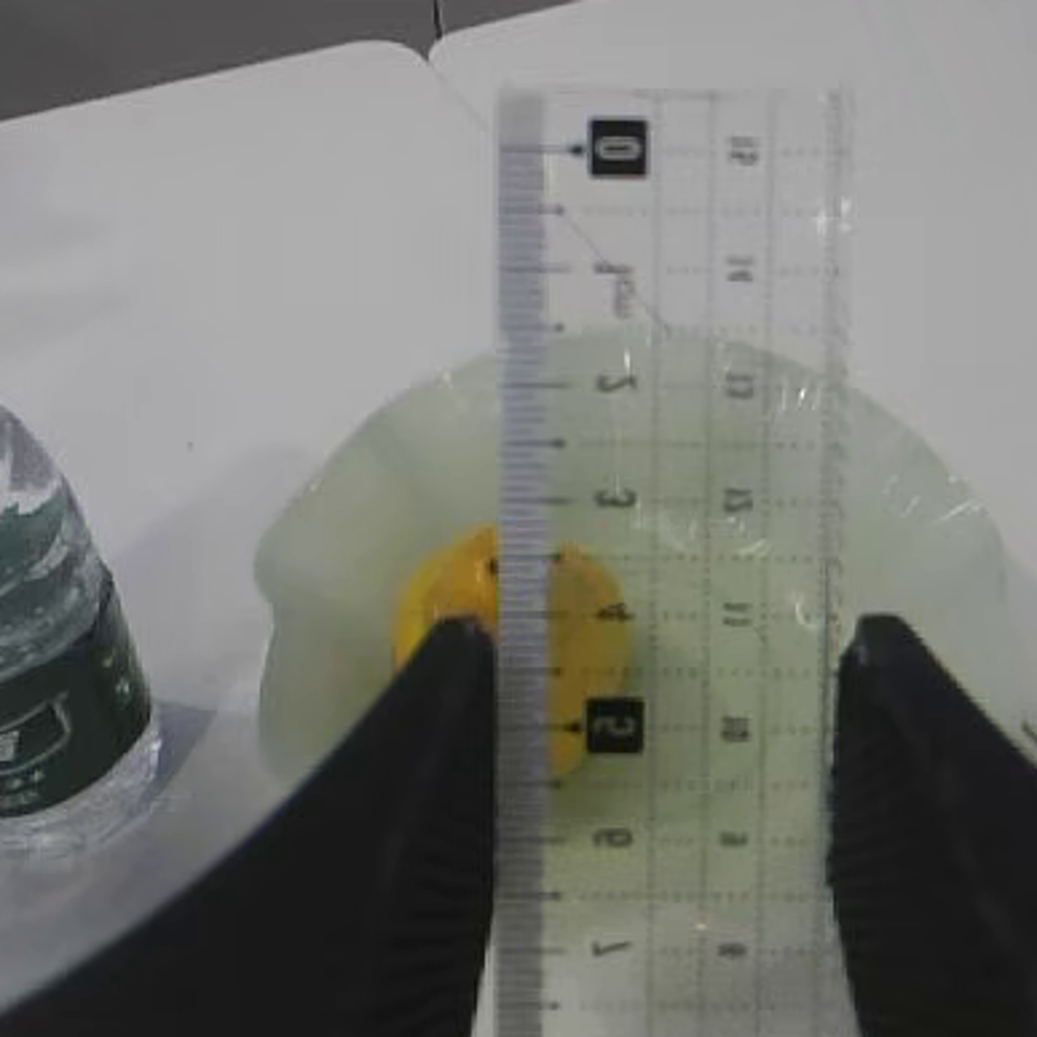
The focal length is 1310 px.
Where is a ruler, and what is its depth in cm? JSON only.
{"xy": [671, 218], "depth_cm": 12.5}
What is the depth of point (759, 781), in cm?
12.8
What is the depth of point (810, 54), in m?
0.74
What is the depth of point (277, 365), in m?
0.53
